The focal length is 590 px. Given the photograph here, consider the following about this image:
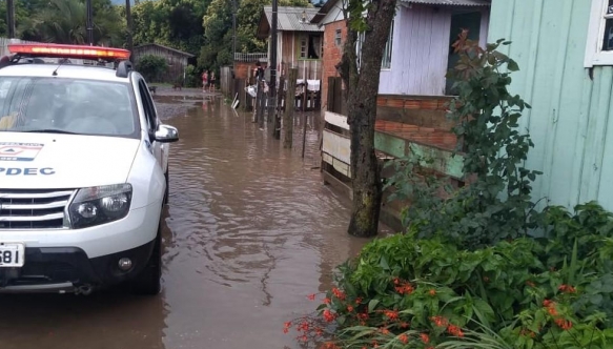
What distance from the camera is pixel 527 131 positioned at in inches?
195

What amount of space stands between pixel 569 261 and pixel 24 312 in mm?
3970

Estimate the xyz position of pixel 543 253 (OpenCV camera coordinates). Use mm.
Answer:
(1648, 553, 4133)

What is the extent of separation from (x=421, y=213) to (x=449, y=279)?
953 millimetres

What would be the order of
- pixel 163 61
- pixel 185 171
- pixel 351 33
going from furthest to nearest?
pixel 163 61 → pixel 185 171 → pixel 351 33

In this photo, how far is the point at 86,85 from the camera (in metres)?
5.48

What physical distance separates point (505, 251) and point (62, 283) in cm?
294

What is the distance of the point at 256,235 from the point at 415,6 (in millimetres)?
9304

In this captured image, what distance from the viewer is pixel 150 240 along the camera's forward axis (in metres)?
4.42

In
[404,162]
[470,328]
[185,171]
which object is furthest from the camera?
[185,171]

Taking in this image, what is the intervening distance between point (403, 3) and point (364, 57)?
311 inches

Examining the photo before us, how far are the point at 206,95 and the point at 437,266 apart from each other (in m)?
39.3

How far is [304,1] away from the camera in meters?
44.0

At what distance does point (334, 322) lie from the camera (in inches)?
174

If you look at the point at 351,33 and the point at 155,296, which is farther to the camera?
the point at 351,33

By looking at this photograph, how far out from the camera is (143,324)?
14.5ft

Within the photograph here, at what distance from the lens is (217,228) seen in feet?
23.4

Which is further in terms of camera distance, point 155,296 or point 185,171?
point 185,171

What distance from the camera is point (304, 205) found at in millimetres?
8577

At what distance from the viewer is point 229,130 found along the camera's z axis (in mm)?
18382

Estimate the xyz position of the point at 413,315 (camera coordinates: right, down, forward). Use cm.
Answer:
(67, 88, 371)

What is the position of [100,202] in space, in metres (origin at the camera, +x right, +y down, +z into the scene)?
(-1.40, 0.19, 4.05)

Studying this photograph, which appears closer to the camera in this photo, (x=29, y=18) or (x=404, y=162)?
(x=404, y=162)
